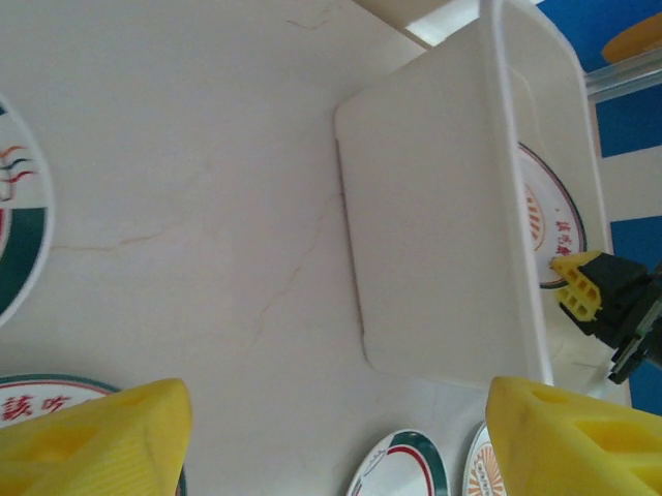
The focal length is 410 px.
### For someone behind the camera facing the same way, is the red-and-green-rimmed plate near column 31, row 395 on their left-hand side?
yes

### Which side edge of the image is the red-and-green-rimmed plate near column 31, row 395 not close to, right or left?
right

